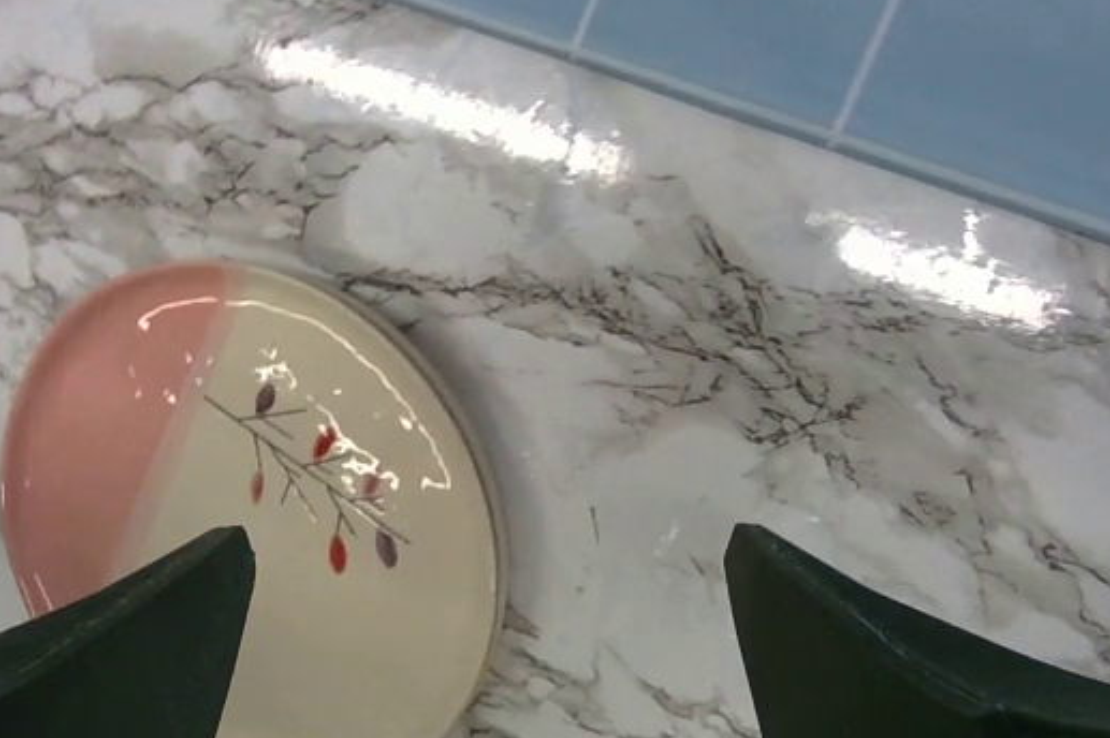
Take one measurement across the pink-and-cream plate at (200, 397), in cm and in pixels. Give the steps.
Actual size ≈ 20.8 cm
Edges: (60, 321), (458, 715)
Size in pixels = √((458 - 60)² + (715 - 321)²) = 560 px
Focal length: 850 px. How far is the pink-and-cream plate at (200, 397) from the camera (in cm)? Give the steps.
Depth = focal length × actual size / size in pixels = 850 × 20.8 / 560 = 31.6 cm
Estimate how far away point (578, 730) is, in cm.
31.2
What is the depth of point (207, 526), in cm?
32.0
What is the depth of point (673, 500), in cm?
28.4
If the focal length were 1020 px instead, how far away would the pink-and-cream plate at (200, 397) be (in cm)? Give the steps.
Depth = focal length × actual size / size in pixels = 1020 × 20.8 / 560 = 37.9 cm
